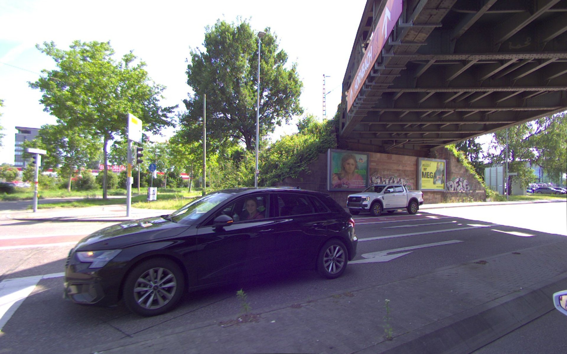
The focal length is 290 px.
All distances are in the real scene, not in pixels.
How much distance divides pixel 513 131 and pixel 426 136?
33.3 metres

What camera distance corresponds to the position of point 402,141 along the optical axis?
995 inches

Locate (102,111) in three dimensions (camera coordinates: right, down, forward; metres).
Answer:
(-12.80, -4.53, 20.35)

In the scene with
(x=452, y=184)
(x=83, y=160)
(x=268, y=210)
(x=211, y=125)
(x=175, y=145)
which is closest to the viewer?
(x=268, y=210)

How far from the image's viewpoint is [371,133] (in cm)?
2272

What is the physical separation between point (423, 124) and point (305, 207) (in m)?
17.8

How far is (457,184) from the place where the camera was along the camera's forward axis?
29199mm

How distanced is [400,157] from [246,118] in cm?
1703

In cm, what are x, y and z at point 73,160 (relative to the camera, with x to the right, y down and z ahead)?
(-3313, -288, 4529)

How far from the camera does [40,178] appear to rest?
47.5 m

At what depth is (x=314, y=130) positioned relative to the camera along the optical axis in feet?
73.9

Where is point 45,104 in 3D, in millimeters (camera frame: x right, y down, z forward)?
(-19497, -5796, 23633)

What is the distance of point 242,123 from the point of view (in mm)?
28146

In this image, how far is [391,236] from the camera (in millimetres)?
8258

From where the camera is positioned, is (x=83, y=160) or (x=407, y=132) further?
(x=83, y=160)

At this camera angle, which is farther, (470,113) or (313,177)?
(313,177)

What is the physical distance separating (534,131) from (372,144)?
33.3 metres

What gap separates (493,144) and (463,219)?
46.5 meters

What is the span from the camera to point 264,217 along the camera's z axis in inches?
158

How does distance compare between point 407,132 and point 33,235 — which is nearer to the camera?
point 33,235

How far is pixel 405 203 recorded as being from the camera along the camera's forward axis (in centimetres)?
1780

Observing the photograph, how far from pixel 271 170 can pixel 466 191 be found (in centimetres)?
2255

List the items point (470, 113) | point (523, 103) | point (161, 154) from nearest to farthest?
point (523, 103) → point (470, 113) → point (161, 154)
